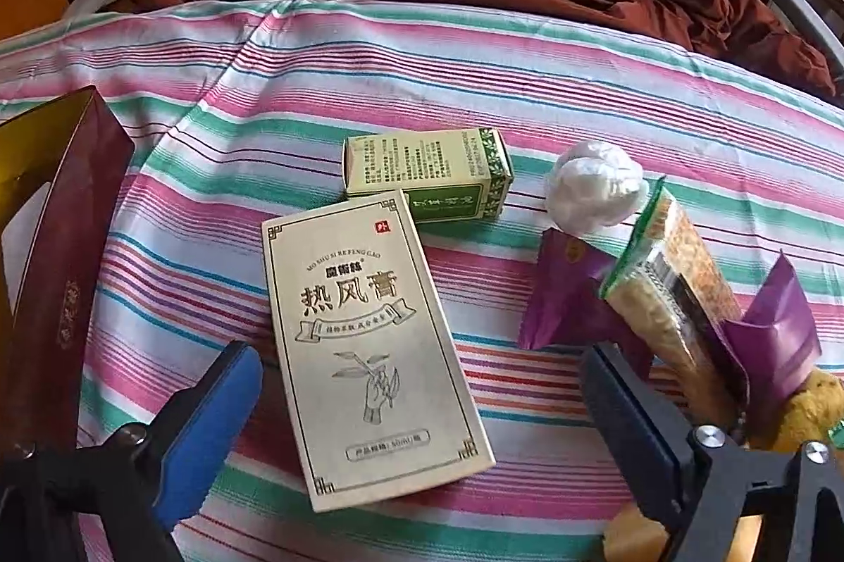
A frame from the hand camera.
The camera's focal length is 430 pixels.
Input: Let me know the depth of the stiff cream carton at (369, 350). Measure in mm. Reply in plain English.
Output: Somewhere near 119 millimeters.
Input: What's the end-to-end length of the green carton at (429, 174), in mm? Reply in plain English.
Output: close to 71 millimeters
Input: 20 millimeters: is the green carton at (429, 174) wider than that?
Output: yes
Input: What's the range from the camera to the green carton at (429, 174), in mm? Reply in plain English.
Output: Depth: 180 millimeters.
